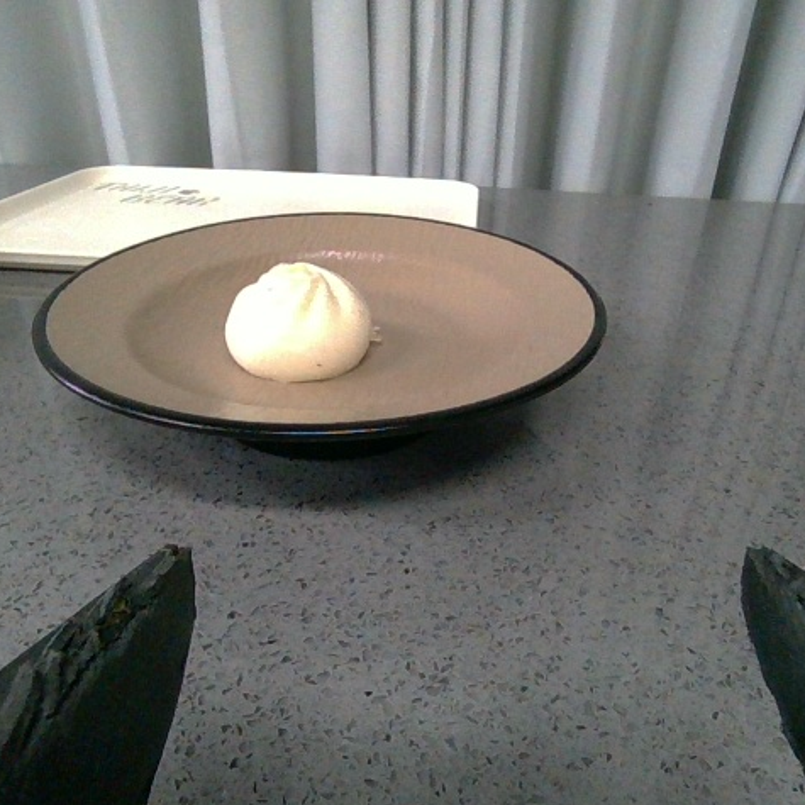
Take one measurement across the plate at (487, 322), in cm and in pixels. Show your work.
Real size ~ 20.4 cm
Edge pixels: (36, 349), (604, 311)
Size in pixels = sqrt((604 - 36)**2 + (349 - 311)**2) = 569 px
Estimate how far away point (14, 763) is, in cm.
6.3
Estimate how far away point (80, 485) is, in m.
0.24
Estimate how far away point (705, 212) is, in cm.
59.8
